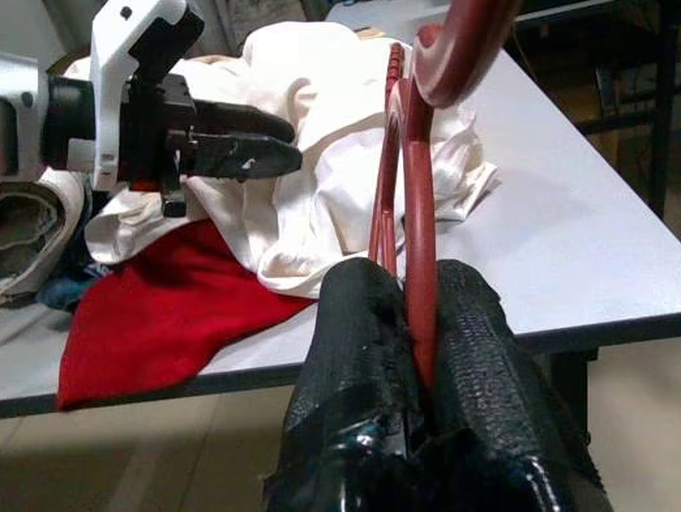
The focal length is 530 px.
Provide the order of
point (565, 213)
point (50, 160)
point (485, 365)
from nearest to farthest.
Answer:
point (485, 365) → point (50, 160) → point (565, 213)

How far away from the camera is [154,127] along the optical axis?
28.4cm

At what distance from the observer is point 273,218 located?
14.40 inches

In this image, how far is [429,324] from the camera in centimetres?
7.1

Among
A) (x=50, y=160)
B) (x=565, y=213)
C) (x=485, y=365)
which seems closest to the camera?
(x=485, y=365)

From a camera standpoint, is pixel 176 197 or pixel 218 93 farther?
pixel 218 93

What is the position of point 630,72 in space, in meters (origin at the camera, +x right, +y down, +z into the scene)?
(0.595, -0.376, 1.036)

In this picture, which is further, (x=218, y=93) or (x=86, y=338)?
(x=218, y=93)

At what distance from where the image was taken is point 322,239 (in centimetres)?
34.7

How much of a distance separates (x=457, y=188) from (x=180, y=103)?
204 mm

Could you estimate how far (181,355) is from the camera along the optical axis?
12.15 inches

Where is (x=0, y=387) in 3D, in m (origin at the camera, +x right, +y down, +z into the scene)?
(-0.208, 0.080, 0.333)

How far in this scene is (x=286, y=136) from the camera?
35.6cm

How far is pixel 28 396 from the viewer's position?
0.322m

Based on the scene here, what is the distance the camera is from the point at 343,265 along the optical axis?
0.275 feet

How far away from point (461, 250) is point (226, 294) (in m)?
0.154

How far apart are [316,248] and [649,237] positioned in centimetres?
20.6

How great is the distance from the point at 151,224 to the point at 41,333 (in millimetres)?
104

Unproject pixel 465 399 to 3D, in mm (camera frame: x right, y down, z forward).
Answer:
(14, 17, 61)

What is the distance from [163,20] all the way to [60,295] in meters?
0.230

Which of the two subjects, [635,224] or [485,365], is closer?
[485,365]

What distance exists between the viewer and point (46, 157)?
283mm

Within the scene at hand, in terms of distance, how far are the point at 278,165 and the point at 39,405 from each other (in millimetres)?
204
